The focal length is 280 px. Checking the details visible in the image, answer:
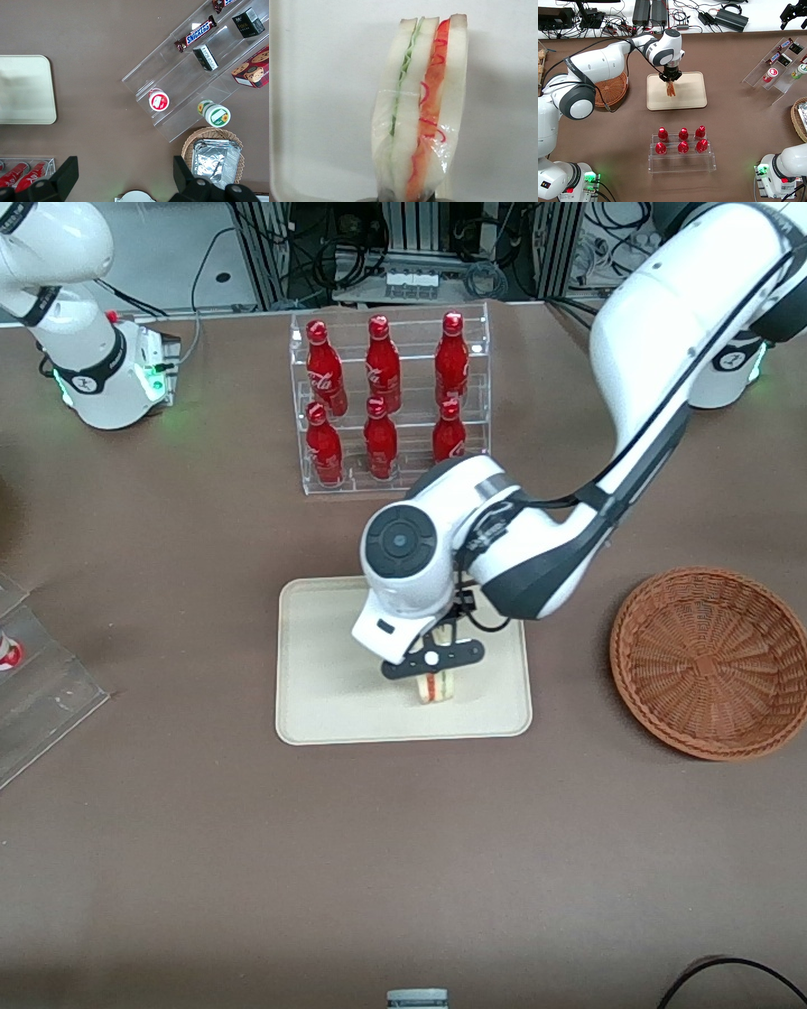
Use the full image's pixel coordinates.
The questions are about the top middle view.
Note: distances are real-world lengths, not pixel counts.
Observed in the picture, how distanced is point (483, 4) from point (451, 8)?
0.088ft

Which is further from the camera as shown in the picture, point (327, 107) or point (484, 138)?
point (327, 107)

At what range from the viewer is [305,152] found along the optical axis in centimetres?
29.4

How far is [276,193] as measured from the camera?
30.3 centimetres

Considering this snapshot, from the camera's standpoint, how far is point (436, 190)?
12.8 cm

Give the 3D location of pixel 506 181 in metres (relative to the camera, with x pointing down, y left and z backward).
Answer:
(0.078, -0.100, -0.259)

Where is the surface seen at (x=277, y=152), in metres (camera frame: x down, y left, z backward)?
(0.053, 0.128, -0.296)

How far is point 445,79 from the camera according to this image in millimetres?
146

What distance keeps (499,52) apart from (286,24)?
0.627 feet

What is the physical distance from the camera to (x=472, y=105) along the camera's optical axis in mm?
245

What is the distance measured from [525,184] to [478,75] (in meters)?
0.116

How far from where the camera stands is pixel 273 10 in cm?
25.3

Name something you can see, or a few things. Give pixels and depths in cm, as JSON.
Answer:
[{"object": "wrapped sandwich", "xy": [419, 129], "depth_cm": 13.3}]

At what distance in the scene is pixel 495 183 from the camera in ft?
0.859

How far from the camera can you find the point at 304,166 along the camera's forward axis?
29.9 centimetres

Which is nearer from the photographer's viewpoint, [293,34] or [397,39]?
[397,39]

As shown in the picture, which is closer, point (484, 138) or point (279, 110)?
point (484, 138)

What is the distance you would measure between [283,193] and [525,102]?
0.263m
